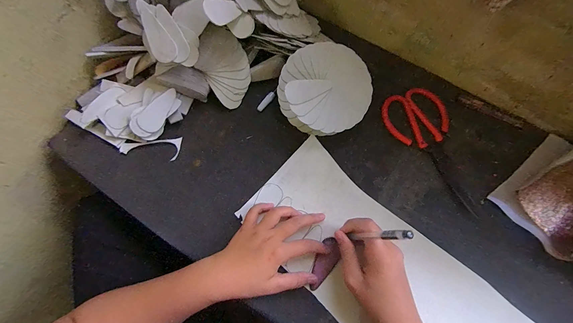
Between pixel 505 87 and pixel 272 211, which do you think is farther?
pixel 505 87

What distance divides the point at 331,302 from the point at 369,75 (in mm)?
315

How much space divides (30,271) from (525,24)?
2.935 feet

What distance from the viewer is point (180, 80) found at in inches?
14.55

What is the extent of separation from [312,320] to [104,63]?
470 mm

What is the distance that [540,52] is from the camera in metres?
0.330

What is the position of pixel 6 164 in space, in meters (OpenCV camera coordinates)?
(-0.396, 0.005, 0.367)

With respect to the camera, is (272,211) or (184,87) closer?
(272,211)

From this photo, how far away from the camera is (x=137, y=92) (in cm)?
37.6

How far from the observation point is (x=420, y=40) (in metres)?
0.404

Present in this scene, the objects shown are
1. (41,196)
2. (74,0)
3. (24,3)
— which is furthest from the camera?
(41,196)

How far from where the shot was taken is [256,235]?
0.327 meters

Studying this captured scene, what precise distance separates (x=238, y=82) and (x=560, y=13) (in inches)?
15.77

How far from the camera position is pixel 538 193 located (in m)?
0.364

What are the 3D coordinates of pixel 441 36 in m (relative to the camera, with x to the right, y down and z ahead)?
(0.230, -0.184, 0.384)

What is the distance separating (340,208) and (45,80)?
44.0 centimetres

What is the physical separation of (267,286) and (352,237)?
117mm

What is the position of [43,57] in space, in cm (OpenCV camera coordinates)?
(-31.4, -13.5, 33.5)

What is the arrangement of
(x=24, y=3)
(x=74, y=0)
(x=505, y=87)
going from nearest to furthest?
(x=24, y=3) < (x=74, y=0) < (x=505, y=87)

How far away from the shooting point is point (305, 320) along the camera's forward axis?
325 millimetres

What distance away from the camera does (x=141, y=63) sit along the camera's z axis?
1.274ft

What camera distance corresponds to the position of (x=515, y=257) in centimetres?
35.1

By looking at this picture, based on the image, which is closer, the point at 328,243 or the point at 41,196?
the point at 328,243
